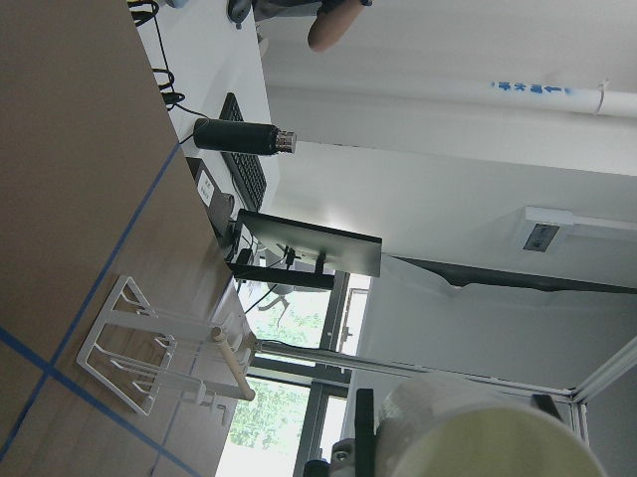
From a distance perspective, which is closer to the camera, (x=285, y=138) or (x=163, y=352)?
(x=163, y=352)

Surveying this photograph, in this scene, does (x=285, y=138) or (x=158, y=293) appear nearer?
(x=158, y=293)

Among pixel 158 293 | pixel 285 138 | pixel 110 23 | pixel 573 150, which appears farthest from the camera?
pixel 573 150

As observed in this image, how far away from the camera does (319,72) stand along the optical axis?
8.169 feet

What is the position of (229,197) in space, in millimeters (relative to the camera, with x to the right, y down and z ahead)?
(-227, -112, 1174)

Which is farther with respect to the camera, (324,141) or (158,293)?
(324,141)

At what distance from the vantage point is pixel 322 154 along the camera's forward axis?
2.429m

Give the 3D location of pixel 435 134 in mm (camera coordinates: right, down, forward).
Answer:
(593, -544, 2360)

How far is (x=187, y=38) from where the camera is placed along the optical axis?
954 mm

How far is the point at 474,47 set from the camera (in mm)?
2530

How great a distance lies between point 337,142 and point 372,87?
0.366 m

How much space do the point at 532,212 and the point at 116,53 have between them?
91.16 inches

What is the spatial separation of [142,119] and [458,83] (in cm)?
204.3

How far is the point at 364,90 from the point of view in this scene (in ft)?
8.122

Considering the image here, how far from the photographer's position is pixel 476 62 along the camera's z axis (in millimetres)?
2553

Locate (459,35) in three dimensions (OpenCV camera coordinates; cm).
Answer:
(75.7, -111.4, 249.7)

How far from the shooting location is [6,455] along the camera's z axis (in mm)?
485

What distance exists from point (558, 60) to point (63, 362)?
2754 millimetres

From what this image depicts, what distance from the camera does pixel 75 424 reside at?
0.595 m

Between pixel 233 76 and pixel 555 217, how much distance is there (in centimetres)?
191.4

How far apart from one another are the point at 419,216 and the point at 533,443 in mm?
2526

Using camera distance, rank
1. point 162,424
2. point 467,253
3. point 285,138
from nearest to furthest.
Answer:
1. point 162,424
2. point 285,138
3. point 467,253

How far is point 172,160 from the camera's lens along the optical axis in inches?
29.67
